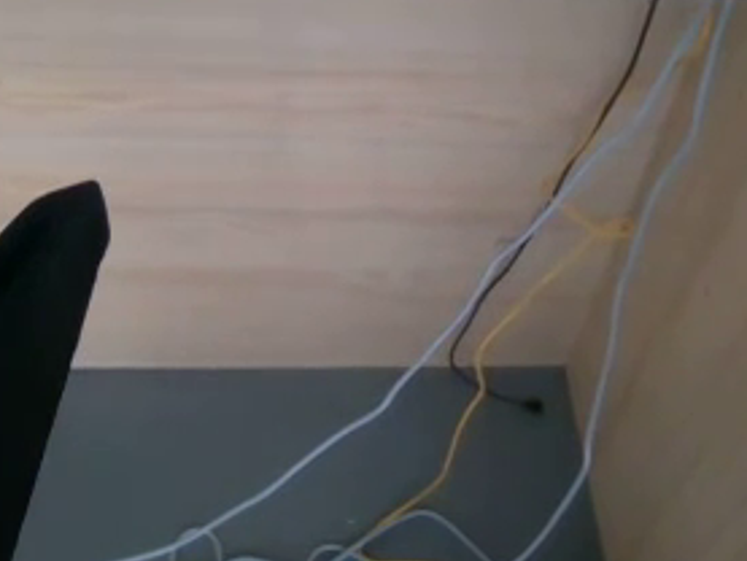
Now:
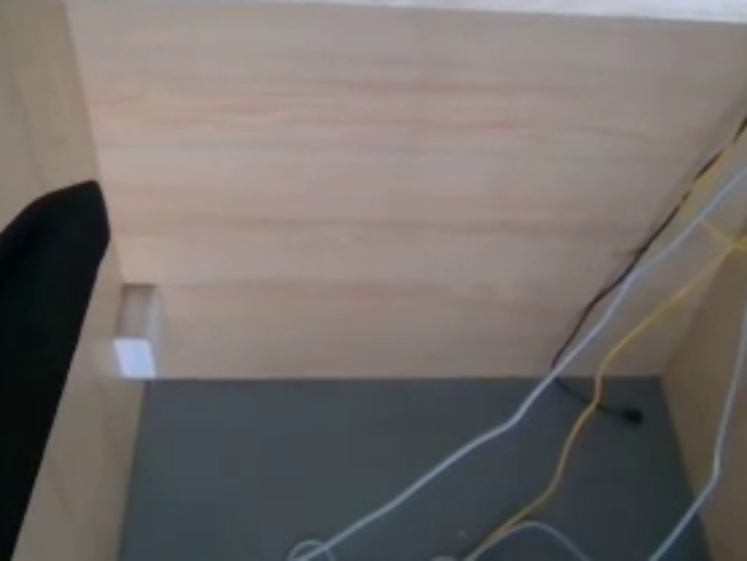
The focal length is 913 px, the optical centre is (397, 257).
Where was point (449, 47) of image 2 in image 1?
[299, 31]
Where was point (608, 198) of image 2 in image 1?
[483, 184]
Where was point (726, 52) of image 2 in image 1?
[583, 35]
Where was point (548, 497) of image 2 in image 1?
[440, 486]
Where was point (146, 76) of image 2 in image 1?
out of view
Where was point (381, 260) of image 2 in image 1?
[263, 247]
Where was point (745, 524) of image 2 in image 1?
[626, 512]
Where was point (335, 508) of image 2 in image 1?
[224, 496]
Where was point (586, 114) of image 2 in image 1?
[448, 99]
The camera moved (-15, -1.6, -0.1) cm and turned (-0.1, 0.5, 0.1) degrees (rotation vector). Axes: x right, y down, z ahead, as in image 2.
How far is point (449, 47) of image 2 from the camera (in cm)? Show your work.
In image 1: (299, 31)
Lens distortion: small
With the camera's turn undone = (299, 31) rotated by (0.1, -0.5, -0.1) degrees = (290, 29)
Shift in x = 290 - 449 = -159 px
Pixels from centre = 290 - 397 = -107 px
Depth = (focal length × move right - pixels from centre × move ahead) / shift = (913 × (-15) - (-107) × (-0.1)) / (-159) = (-13695 - 10.7) / (-159) = -13705.7 / (-159) = 86.2 cm
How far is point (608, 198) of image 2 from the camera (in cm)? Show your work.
In image 1: (483, 184)
Lens distortion: small
With the camera's turn undone = (483, 184) rotated by (0.1, -0.5, -0.1) degrees = (475, 182)
Shift in x = 475 - 608 = -133 px
Pixels from centre = 475 - 397 = 78 px
Depth = (focal length × move right - pixels from centre × move ahead) / shift = (913 × (-15) - 78 × (-0.1)) / (-133) = (-13695 - (-7.8)) / (-133) = -13687.2 / (-133) = 102.9 cm
